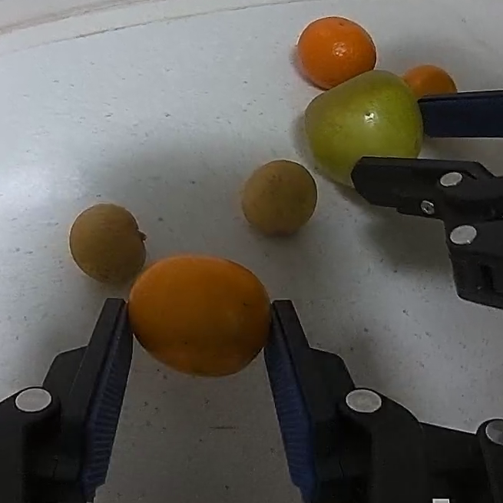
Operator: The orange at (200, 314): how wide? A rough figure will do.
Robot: 3 centimetres
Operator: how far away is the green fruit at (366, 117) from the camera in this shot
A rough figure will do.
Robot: 16 centimetres
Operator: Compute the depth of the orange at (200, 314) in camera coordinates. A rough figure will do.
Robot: 10 centimetres
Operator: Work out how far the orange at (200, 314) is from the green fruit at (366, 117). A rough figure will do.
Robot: 10 centimetres
